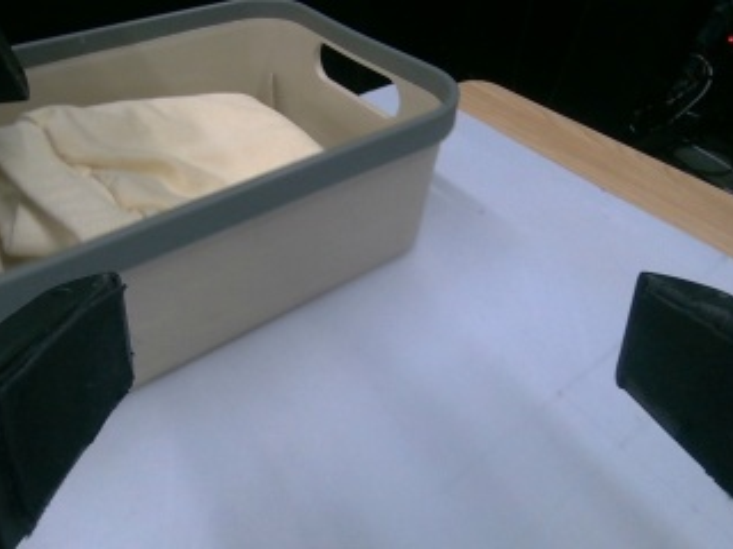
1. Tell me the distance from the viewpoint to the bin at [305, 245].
Roughly 22.2cm.
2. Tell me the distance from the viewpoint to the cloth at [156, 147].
Roughly 26.9cm.
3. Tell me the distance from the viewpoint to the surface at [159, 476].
Roughly 18.9cm.
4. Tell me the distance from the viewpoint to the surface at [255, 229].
Roughly 19.5cm.
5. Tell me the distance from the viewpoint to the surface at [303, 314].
Roughly 25.1cm.
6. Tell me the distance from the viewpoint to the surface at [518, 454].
Roughly 20.6cm.
